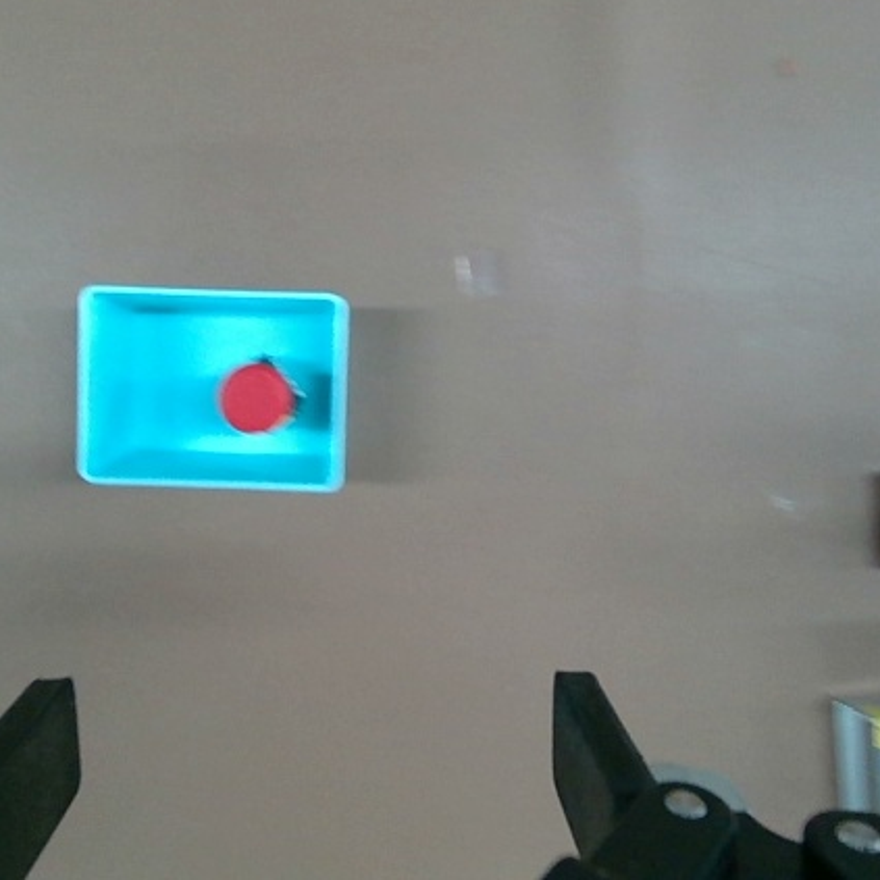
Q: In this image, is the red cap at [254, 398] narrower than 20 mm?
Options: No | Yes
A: No
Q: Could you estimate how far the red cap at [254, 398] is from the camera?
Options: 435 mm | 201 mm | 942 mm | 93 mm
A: 435 mm
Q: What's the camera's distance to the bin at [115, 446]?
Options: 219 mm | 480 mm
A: 480 mm
